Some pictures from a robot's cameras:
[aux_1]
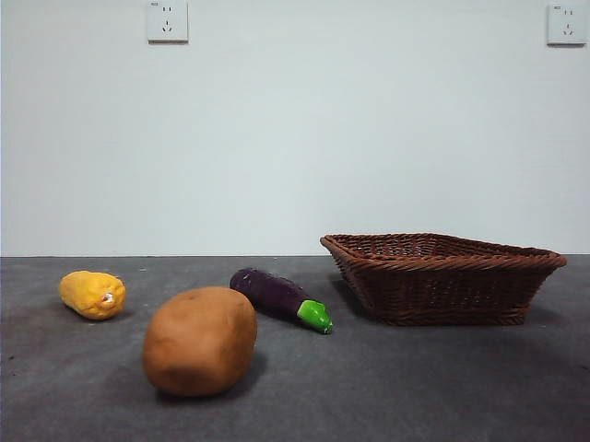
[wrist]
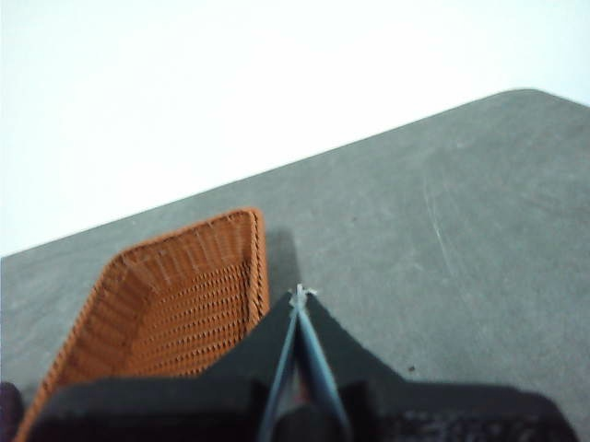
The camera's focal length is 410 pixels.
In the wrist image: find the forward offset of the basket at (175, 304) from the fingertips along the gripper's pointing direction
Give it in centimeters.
approx. 28.9 cm
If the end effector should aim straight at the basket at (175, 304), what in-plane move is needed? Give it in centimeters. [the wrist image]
left by 14.2 cm, down by 18.7 cm
